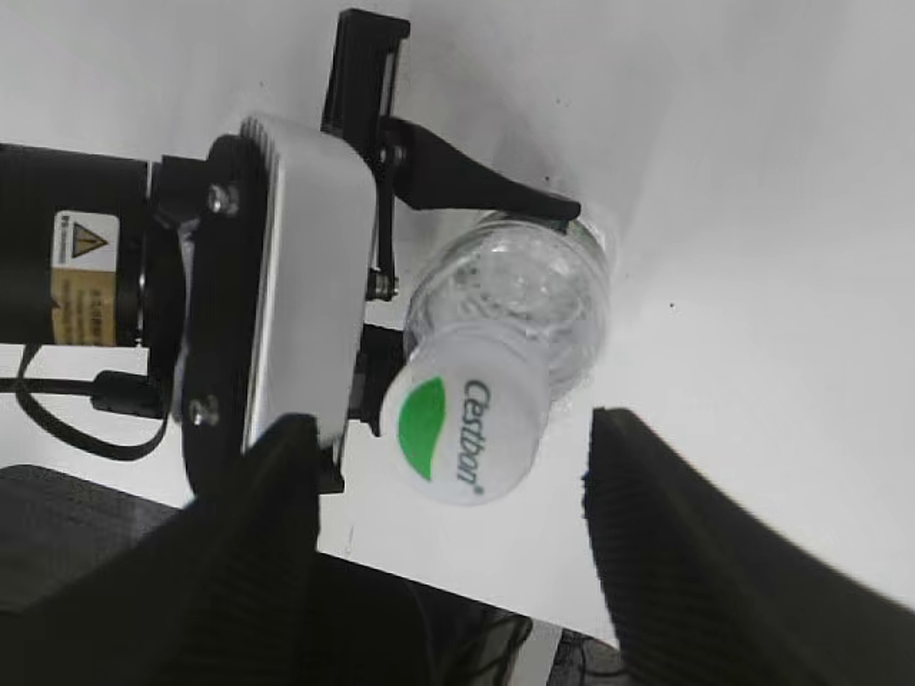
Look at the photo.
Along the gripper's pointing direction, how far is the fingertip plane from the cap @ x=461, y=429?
Close to 1.3 centimeters.

